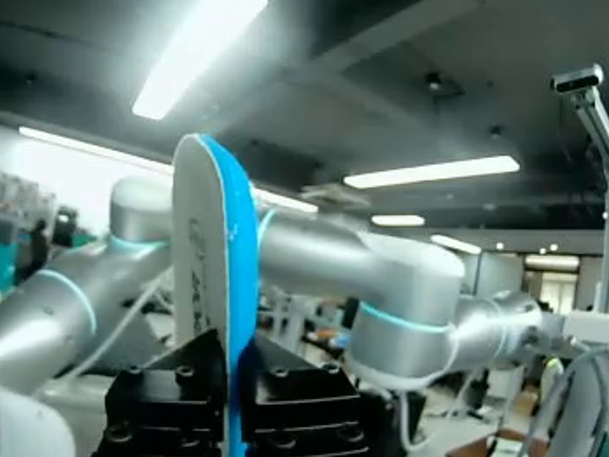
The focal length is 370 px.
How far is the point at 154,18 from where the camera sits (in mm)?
2437

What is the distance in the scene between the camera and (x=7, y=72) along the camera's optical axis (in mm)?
3238

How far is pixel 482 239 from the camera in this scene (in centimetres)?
527.5

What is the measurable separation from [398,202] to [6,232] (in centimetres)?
498.2

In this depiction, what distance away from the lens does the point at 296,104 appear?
11.681 ft

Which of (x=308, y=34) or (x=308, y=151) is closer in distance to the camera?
(x=308, y=34)

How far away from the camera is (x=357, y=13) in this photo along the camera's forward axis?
2133 mm

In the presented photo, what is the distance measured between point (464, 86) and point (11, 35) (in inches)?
175.87

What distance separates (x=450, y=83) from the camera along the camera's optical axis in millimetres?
2807

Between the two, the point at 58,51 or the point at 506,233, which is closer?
the point at 58,51

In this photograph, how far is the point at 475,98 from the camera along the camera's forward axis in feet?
9.656

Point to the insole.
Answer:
[214, 298]

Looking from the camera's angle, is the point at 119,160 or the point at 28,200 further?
the point at 119,160

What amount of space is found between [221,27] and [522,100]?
261.3cm

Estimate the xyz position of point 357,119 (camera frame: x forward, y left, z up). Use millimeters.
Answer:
(3667, -573, 1091)

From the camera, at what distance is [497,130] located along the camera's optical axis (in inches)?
132.50

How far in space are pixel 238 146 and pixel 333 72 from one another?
8.009 ft

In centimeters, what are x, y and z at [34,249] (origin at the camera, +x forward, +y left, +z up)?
(297.5, 266.1, -26.1)
